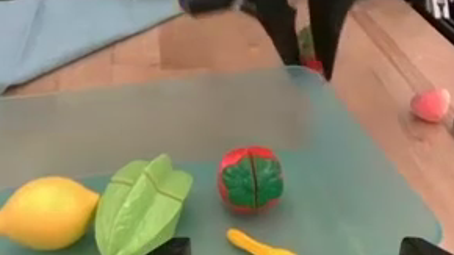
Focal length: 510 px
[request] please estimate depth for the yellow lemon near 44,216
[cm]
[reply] About 28.7 cm.
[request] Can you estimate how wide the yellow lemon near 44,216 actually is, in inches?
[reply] I'd estimate 1.8 in.
